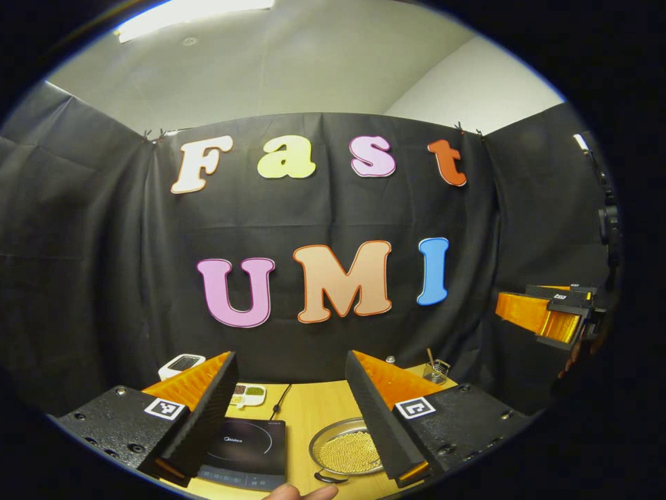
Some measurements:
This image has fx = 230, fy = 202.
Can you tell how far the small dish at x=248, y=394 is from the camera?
578 mm
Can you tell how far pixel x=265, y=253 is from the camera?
722 mm
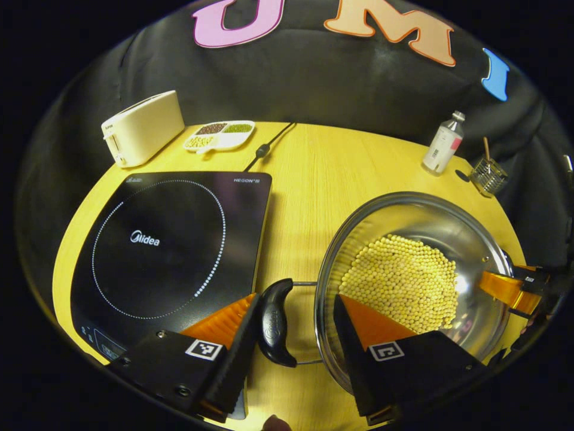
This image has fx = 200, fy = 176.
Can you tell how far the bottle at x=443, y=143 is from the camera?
271 mm
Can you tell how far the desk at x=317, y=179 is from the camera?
302 mm
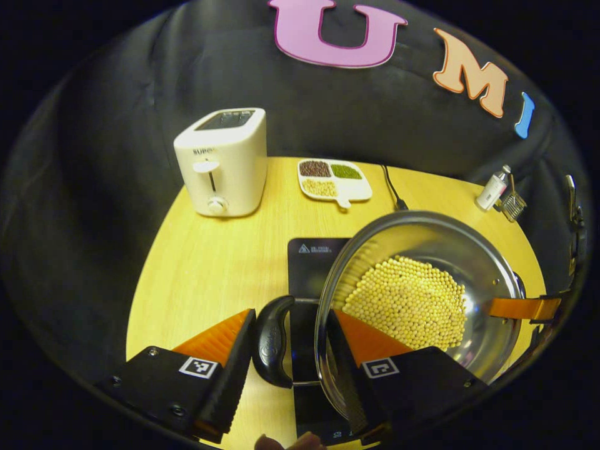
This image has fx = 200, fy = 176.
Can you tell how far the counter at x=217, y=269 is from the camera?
264 mm
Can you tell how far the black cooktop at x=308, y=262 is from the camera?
238 mm
